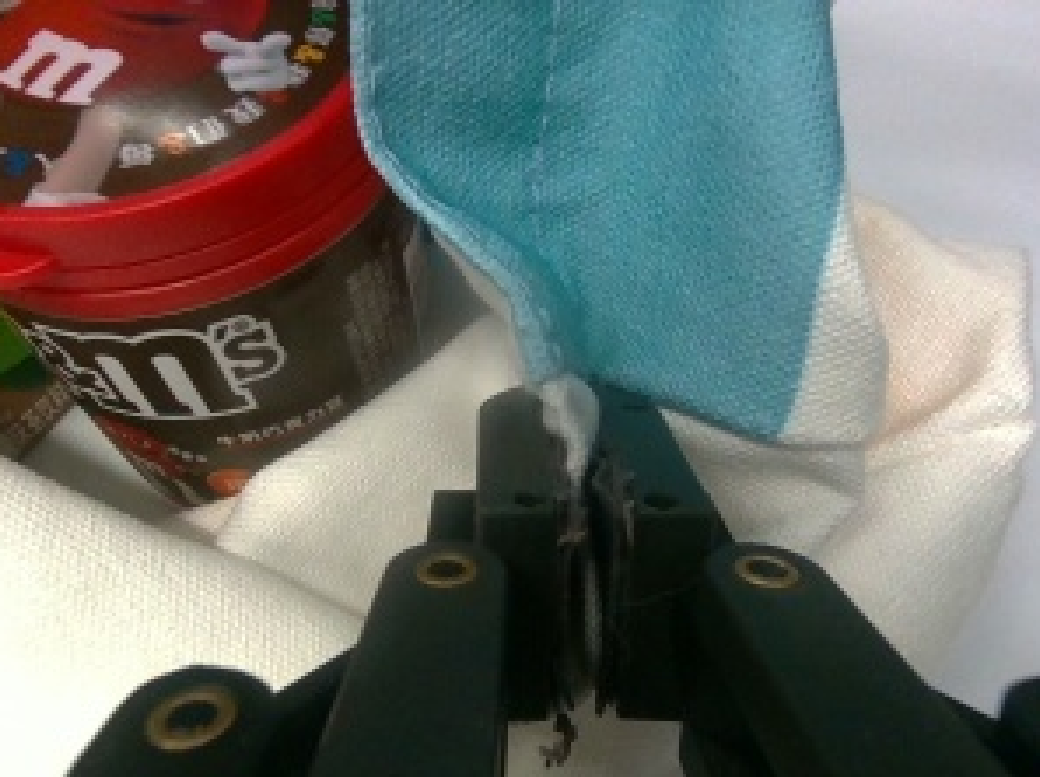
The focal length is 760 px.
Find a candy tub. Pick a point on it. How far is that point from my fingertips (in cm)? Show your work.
Where the fingertips would meet: at (546, 463), depth ≈ 11.2 cm
Candy tub: at (145, 246), depth ≈ 8.3 cm
Ahead = object depth - fingertip depth = 8.3 - 11.2 = -2.9 cm
Right of the fingertips ≈ -4.6 cm
Down from the fingertips ≈ -2.5 cm
Distance = sqrt(ahead^2 + right^2 + down^2) = sqrt((-2.9)^2 + (-4.6)^2 + (-2.5)^2) = 6.0 cm
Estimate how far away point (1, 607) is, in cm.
10.4
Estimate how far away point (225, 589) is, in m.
0.106
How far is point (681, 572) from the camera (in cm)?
7.1
